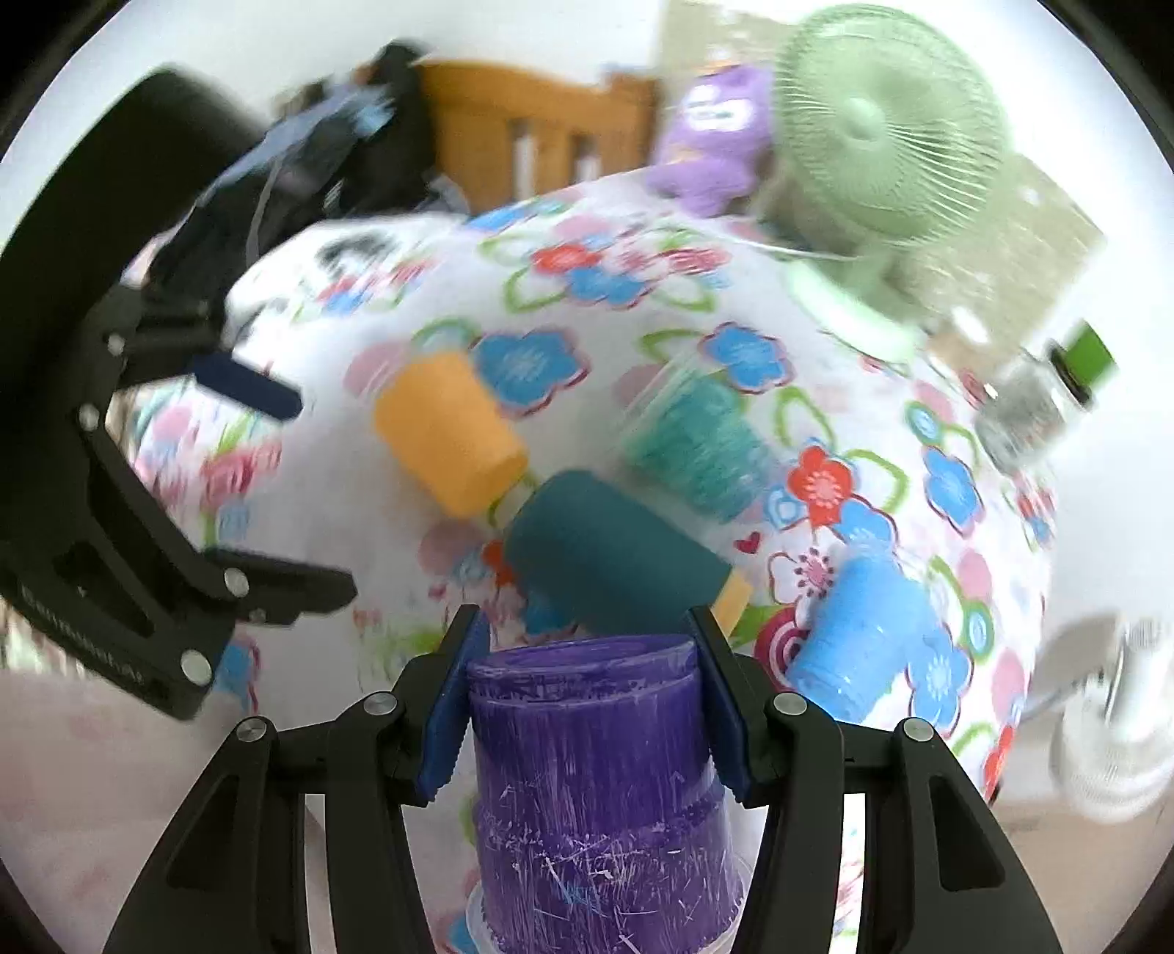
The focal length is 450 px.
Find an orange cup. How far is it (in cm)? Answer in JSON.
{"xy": [438, 419], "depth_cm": 21.1}
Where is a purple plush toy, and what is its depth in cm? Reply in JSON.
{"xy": [715, 140], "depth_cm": 37.0}
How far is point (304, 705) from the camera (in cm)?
19.2
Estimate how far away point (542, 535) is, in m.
0.199
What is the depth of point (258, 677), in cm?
19.3
